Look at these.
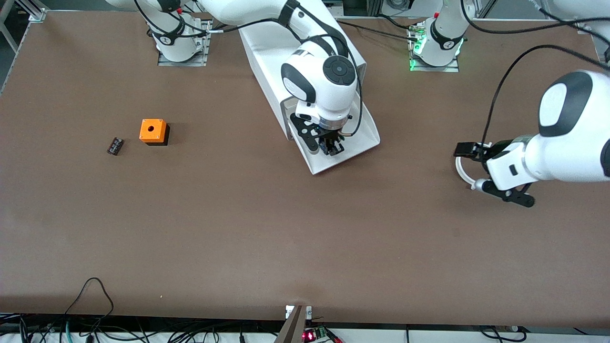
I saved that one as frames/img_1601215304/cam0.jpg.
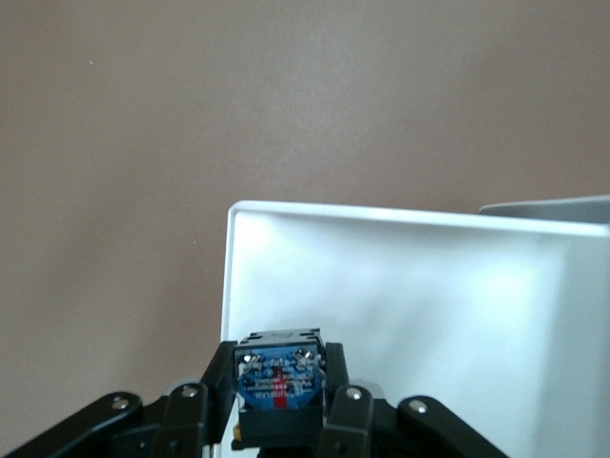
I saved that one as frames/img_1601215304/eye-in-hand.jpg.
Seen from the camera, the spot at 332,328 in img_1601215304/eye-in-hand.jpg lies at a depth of 23 cm.
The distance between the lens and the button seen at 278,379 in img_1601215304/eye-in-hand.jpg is 14 cm.
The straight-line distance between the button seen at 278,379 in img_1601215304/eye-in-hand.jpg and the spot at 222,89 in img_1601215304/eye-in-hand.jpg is 24 cm.
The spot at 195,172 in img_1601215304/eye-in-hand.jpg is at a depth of 30 cm.
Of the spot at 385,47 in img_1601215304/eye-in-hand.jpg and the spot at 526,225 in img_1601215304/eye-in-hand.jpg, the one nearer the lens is the spot at 526,225 in img_1601215304/eye-in-hand.jpg.
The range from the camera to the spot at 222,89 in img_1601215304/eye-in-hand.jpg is 30 cm.
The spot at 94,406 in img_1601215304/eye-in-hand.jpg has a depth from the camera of 11 cm.
